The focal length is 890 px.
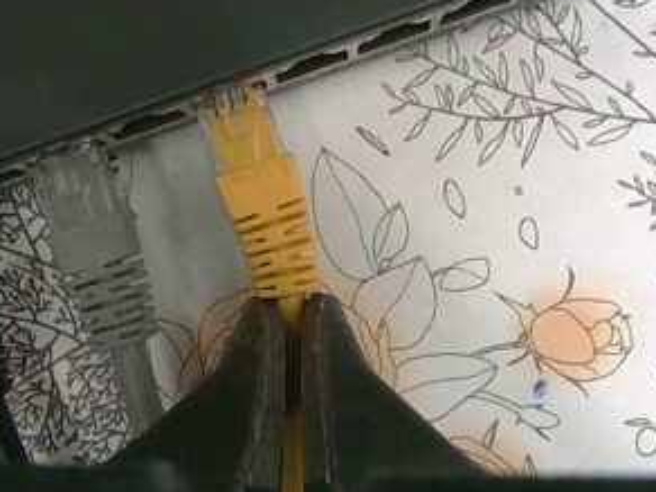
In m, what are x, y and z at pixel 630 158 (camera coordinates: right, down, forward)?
(0.057, -0.017, 0.167)

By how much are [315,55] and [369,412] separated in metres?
0.064

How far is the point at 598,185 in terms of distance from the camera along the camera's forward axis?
167mm

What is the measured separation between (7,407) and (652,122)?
0.424 feet

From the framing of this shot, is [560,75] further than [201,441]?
Yes

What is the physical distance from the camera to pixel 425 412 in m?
0.170

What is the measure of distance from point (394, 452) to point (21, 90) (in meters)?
0.085

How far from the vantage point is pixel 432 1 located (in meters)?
0.134

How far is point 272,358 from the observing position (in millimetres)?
114

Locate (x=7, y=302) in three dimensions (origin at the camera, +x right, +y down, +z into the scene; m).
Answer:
(-0.062, 0.011, 0.169)

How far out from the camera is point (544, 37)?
16.5cm

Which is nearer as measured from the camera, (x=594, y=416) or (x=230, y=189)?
(x=230, y=189)

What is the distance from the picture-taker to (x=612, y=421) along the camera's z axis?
17.0 centimetres

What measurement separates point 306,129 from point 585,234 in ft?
0.184

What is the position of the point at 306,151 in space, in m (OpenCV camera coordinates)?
(-0.004, -0.018, 0.167)

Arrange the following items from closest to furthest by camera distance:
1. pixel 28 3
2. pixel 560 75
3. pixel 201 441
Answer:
pixel 201 441 → pixel 28 3 → pixel 560 75

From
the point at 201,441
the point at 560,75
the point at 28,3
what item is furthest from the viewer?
the point at 560,75

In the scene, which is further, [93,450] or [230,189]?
[93,450]

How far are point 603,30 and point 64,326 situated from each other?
11.7cm

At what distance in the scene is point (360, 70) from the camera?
166mm

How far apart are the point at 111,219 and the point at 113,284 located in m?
0.011

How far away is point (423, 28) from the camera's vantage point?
0.145 metres

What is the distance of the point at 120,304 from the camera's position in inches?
5.66
